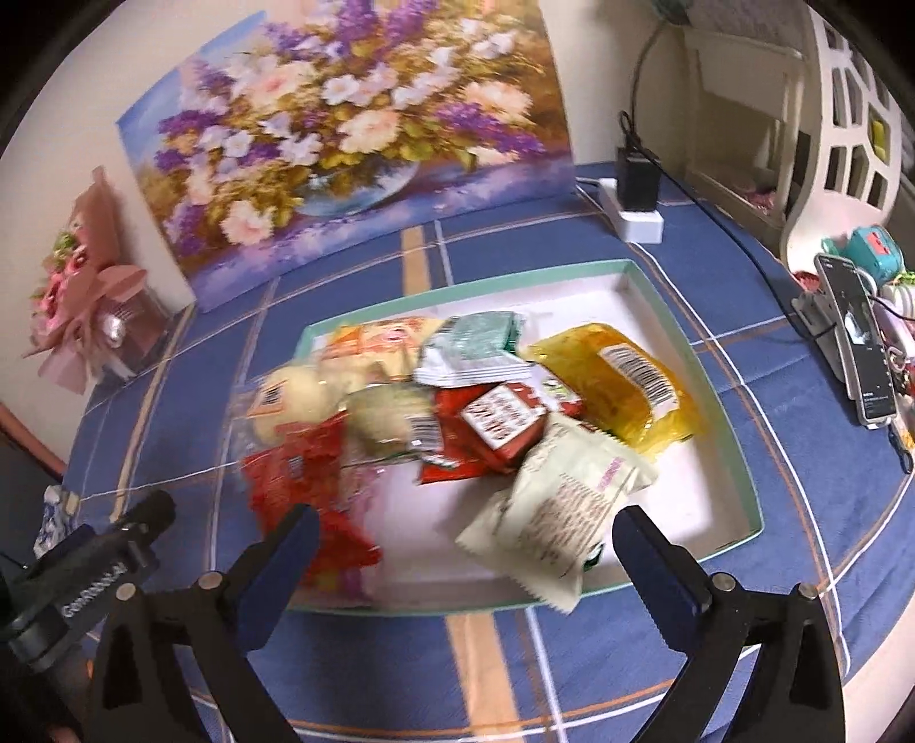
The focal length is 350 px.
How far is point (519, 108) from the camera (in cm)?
31.3
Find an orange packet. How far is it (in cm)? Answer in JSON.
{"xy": [378, 338], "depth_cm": 24.5}
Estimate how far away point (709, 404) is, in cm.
18.4
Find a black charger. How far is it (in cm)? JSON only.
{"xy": [635, 195], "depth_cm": 28.4}
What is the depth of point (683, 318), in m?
0.251
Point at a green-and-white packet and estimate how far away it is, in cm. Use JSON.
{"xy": [475, 349], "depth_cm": 20.9}
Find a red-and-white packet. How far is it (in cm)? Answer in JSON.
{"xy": [501, 423], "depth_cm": 19.0}
